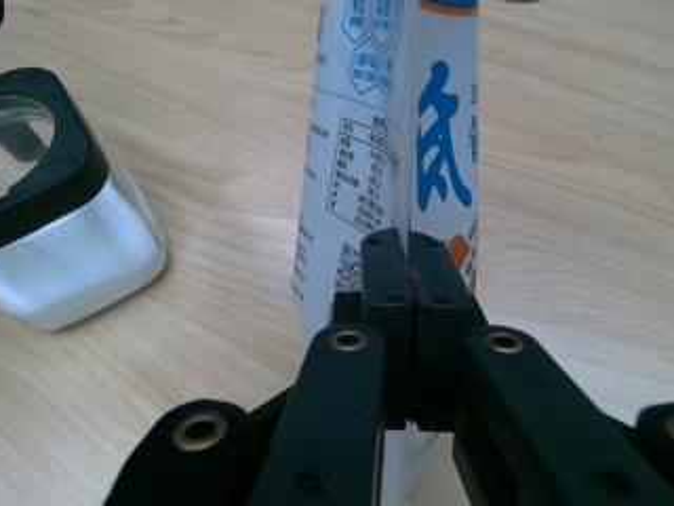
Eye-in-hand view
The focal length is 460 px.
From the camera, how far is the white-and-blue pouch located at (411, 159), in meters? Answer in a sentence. The white-and-blue pouch located at (411, 159) is at a depth of 0.112 meters.
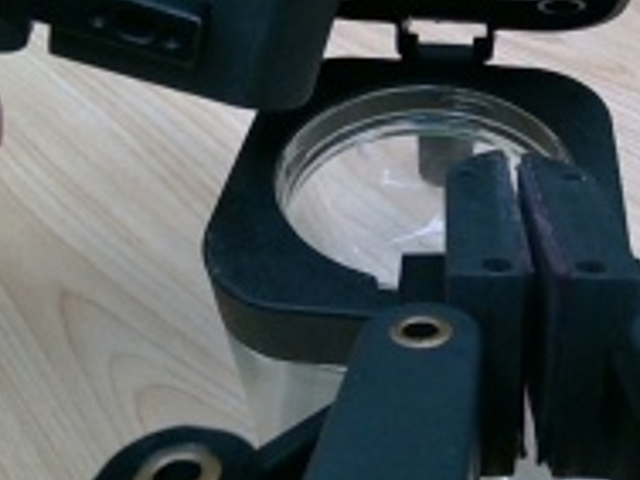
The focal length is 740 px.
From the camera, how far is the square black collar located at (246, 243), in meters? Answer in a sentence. The square black collar located at (246, 243) is at a depth of 0.109 meters.
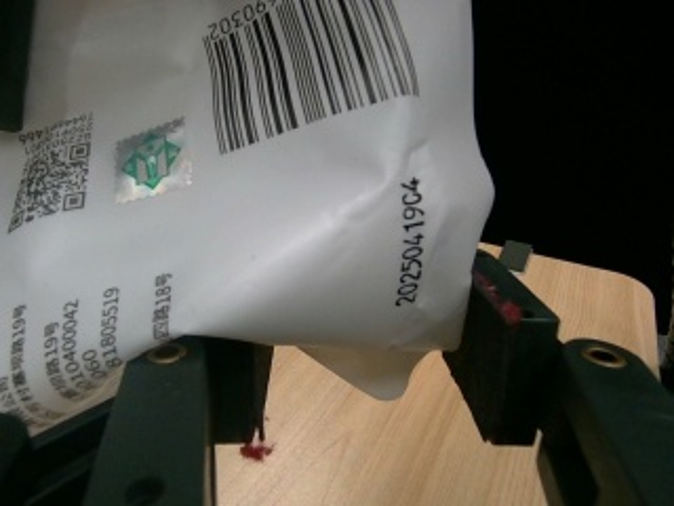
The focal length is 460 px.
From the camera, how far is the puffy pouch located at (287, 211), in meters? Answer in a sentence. The puffy pouch located at (287, 211) is at a depth of 0.065 meters.
